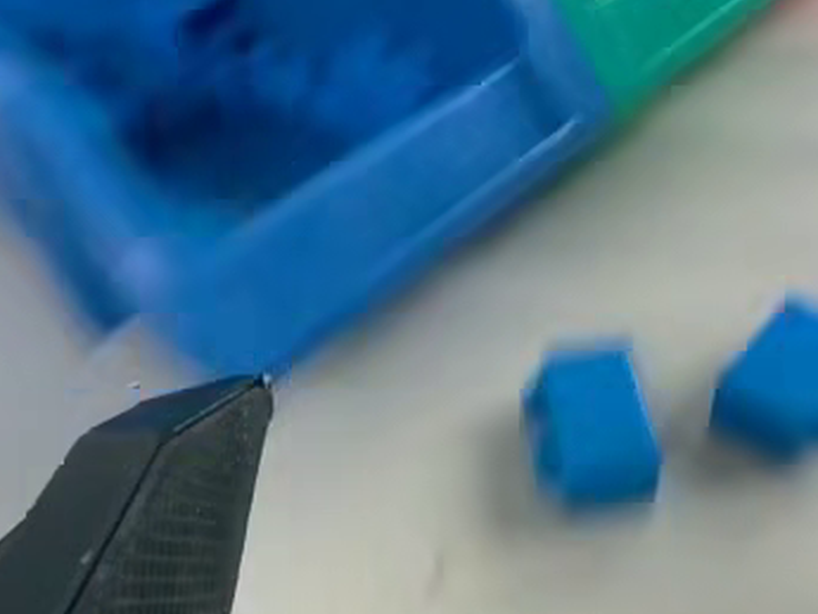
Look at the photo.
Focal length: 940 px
Operator: Tell me if the small blue block near (596,446) would slide into a 5 cm opening without touching the sides.
Robot: Yes
Operator: Estimate the camera's range to the small blue block near (596,446). Use cm. Leave out the unit.
Robot: 18.2
